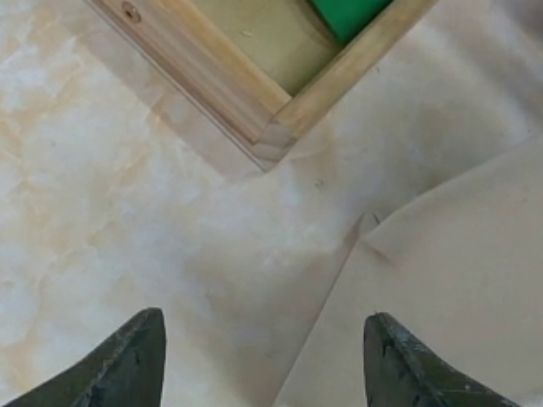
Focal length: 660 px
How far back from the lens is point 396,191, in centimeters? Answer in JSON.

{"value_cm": 39.2}

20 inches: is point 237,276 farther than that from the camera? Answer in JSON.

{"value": false}

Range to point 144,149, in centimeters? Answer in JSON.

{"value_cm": 35.7}

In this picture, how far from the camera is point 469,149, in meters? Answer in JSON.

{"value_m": 0.416}

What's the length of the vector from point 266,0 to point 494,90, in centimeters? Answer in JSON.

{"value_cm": 15.9}

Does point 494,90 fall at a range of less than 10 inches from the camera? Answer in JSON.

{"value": false}

